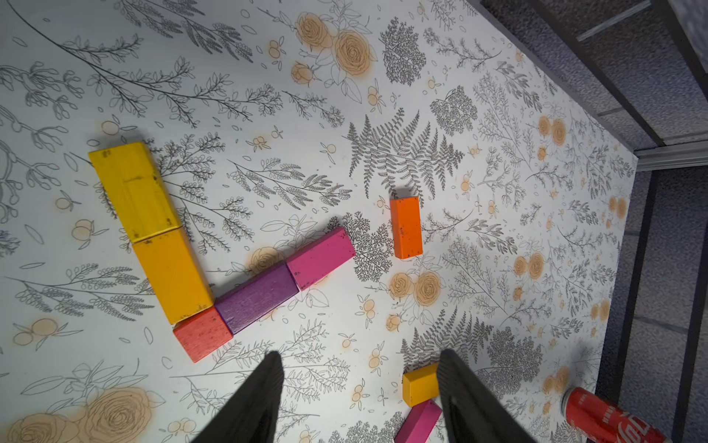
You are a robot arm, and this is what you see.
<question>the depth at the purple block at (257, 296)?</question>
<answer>20.5 centimetres</answer>
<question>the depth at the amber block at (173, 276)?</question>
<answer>17.9 centimetres</answer>
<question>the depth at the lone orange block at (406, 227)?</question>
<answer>26.4 centimetres</answer>
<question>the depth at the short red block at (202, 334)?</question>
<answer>18.9 centimetres</answer>
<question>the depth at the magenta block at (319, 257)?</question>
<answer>22.5 centimetres</answer>
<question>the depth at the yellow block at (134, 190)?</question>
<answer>16.8 centimetres</answer>
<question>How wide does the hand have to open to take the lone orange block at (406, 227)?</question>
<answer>3.2 centimetres</answer>
